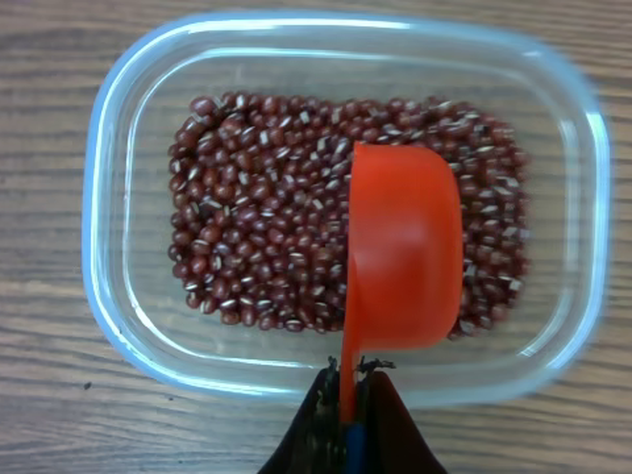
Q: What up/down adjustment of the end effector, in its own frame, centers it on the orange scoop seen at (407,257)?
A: Up by 2.6 cm
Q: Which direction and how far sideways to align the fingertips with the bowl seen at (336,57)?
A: Left by 1.4 cm
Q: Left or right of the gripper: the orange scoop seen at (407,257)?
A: Right
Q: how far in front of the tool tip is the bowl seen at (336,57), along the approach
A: About 14.1 cm
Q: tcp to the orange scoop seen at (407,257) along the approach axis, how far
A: About 1.5 cm
